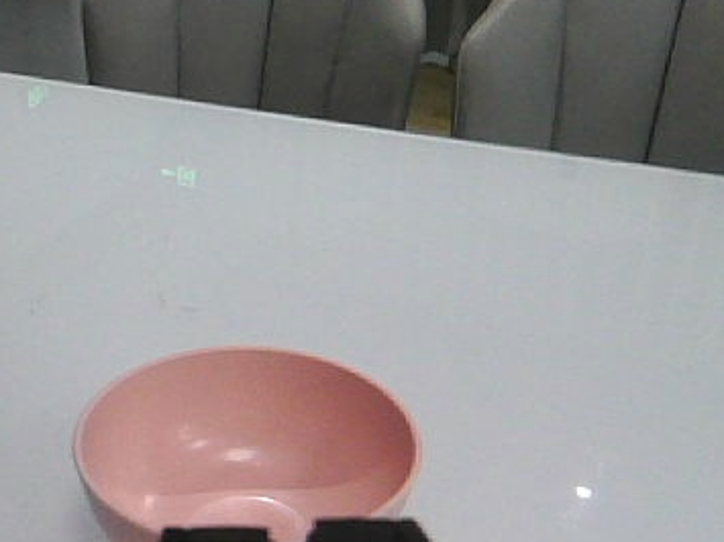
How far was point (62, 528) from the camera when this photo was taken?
0.414 metres

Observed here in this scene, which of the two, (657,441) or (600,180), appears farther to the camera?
(600,180)

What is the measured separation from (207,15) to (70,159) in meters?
0.658

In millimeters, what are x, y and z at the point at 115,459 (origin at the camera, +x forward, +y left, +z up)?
(399, 100, -77)

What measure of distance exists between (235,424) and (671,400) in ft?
0.809

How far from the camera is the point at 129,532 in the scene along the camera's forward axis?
0.348 metres

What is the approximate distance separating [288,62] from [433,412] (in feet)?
3.225

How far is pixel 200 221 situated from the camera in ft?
2.377

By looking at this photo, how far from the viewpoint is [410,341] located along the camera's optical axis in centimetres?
59.0

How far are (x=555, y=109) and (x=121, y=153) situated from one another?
0.654 metres

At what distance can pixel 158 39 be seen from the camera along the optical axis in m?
1.401

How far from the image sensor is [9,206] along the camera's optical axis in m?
0.721

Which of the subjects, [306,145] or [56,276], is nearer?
[56,276]

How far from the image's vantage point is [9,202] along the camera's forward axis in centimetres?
72.5

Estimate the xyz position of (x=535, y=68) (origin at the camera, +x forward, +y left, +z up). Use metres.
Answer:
(1.274, -0.209, 0.247)

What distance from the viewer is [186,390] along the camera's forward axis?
44.0 cm

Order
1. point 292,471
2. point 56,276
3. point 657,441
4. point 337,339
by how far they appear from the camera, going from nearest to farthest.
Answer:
point 292,471
point 657,441
point 337,339
point 56,276

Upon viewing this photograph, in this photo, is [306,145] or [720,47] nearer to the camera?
[306,145]

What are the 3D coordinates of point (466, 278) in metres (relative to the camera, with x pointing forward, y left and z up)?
(0.672, -0.068, -0.005)

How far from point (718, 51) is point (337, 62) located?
46.8cm

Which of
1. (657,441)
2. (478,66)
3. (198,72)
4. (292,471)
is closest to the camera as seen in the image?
(292,471)

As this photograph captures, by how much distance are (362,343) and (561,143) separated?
80.6 centimetres

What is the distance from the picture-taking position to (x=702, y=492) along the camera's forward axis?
48.4 cm
